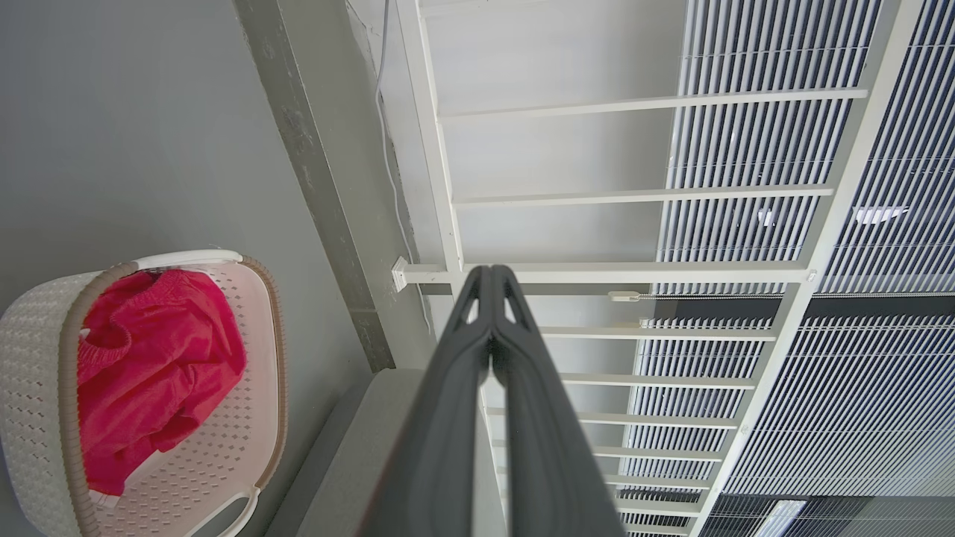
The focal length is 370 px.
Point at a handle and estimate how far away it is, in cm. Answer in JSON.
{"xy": [194, 256], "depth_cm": 32.8}
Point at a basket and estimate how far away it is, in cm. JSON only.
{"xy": [217, 468], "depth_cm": 42.1}
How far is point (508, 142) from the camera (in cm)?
97.1
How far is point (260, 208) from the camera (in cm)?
60.1
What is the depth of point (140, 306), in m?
0.336
